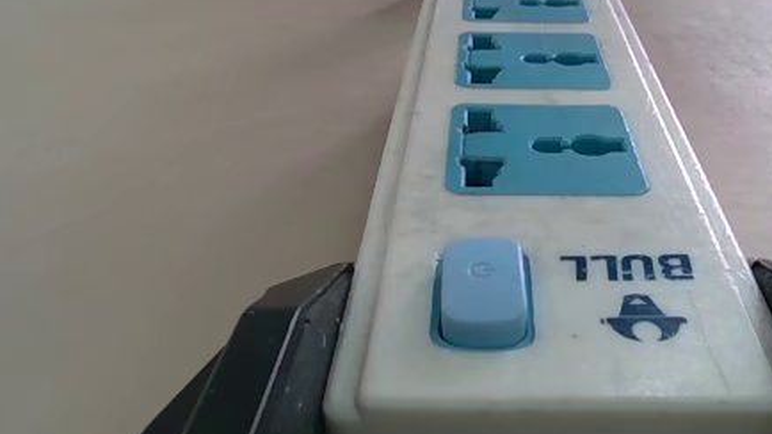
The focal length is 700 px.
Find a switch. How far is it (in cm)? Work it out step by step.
Location: (484, 276)
Edges: (440, 294), (529, 294)
Apparent span = 529 - 440 = 89 px
Actual span ≈ 1.1 cm
Depth = focal length * actual span / apparent span = 700 * 1.1 / 89 = 8.7 cm
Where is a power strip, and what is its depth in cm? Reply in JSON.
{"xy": [562, 361], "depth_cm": 8.5}
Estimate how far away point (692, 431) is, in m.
0.080
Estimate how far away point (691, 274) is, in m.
0.098
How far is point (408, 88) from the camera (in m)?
0.157
